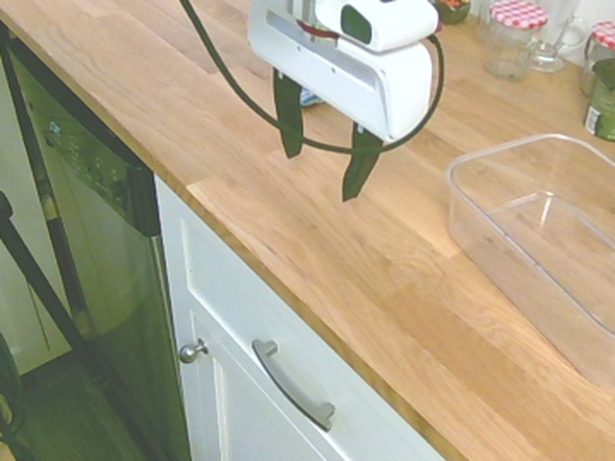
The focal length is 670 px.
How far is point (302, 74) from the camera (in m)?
0.590
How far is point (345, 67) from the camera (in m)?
0.546
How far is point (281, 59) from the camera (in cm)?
60.3
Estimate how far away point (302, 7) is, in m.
0.516
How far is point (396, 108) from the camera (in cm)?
51.6
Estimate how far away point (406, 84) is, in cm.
51.2
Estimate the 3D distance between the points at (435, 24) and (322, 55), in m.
0.101
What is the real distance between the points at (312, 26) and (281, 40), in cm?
6.6
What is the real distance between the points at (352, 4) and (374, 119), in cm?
9.5
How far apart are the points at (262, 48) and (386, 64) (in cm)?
16.7
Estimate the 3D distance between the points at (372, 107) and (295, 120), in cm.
13.5
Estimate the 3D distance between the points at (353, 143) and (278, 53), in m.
0.108
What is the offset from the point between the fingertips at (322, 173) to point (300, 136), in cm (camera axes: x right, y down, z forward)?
-2.3, -3.8, 1.0
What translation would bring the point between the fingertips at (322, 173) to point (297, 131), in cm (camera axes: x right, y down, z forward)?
-2.5, -4.2, 0.2
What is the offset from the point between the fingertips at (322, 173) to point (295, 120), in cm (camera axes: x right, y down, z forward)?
-2.6, -5.1, -0.8
